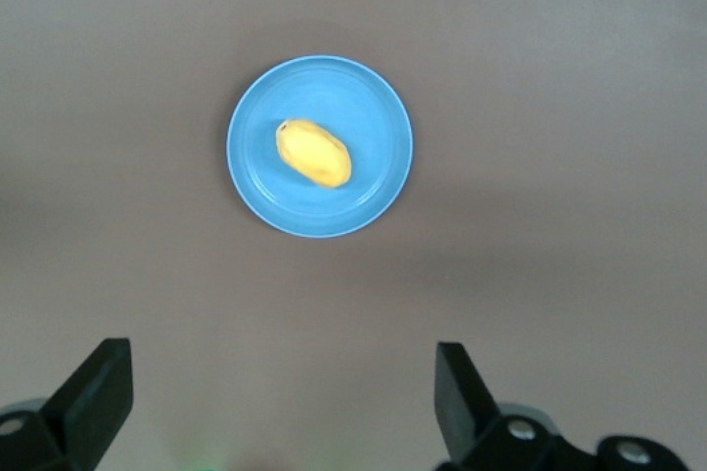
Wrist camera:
how far left or right do the fingers have to go to be in line with the potato
Answer:
0.007 metres to the right
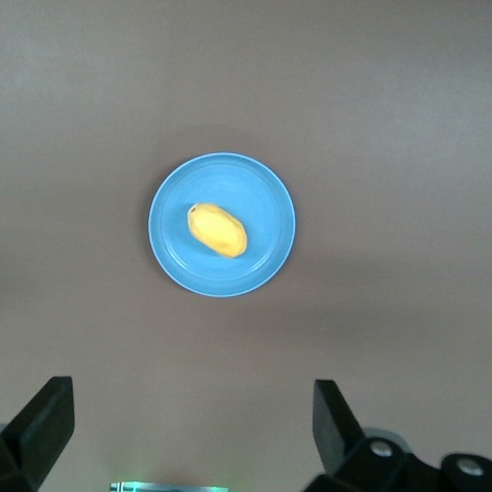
how far left or right do the fingers have to go to be in line with the plate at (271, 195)
Answer:
0.079 metres to the right
